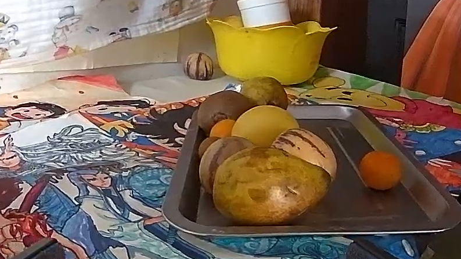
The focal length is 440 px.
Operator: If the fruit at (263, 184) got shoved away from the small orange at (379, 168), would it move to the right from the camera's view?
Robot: no
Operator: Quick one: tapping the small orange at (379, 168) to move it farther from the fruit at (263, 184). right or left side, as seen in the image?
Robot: left
